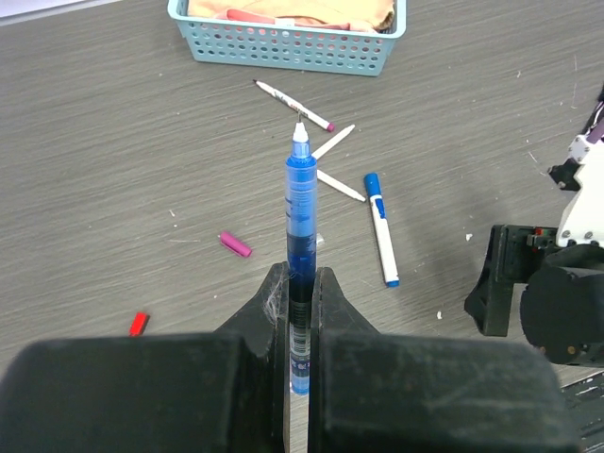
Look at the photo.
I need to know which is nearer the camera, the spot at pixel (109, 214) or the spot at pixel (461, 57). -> the spot at pixel (109, 214)
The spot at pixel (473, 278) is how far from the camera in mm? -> roughly 441mm
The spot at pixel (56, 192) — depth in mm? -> roughly 464mm
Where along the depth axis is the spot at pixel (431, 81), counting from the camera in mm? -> roughly 529mm
